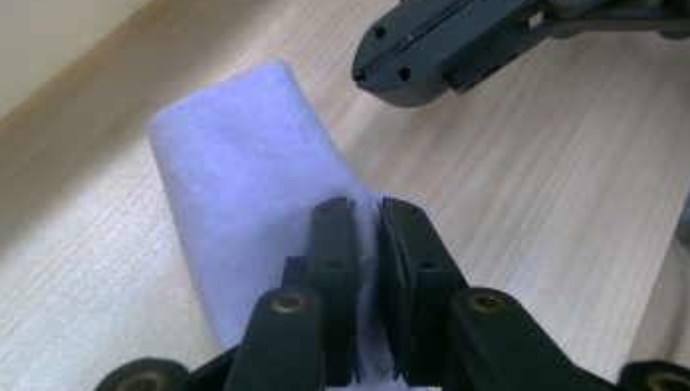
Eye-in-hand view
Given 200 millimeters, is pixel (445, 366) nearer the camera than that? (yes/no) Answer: yes
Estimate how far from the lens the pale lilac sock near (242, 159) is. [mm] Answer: 85 millimeters
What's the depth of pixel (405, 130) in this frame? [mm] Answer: 149 millimeters
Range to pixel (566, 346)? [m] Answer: 0.144 meters
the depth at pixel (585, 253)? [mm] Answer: 157 millimeters
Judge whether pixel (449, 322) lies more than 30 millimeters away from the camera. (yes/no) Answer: yes
